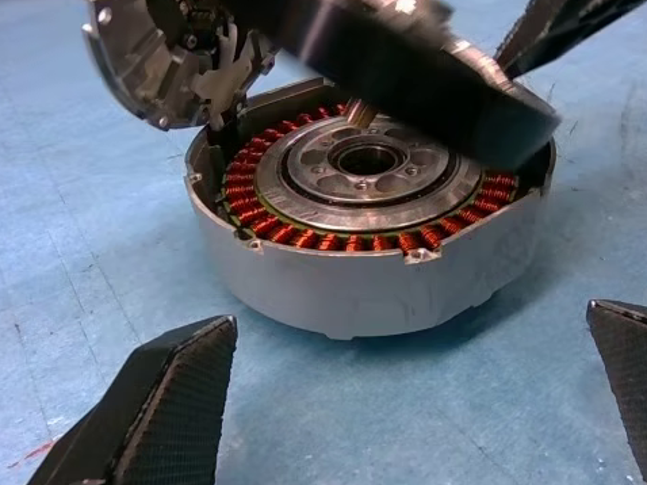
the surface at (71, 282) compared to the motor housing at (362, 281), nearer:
The motor housing at (362, 281).
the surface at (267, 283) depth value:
11.6 centimeters.
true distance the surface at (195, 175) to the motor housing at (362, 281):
5.3 centimeters.
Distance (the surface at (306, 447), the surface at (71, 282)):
9.0 centimeters.
